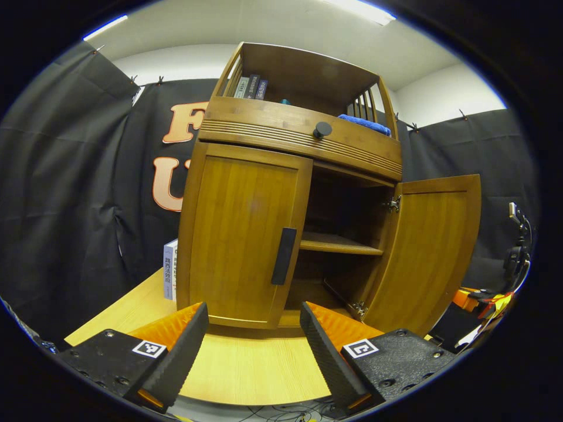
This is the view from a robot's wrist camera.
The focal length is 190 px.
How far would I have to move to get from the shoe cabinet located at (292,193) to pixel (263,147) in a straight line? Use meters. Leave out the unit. 0.141
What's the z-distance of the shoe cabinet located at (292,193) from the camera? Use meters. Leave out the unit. 0.430
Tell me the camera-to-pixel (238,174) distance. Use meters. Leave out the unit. 0.405
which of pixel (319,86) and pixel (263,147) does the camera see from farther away pixel (319,86)
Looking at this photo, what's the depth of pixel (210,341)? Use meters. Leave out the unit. 0.412
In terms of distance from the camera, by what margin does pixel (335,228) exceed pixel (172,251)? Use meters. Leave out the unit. 0.239
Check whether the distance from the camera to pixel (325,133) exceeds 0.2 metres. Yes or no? Yes
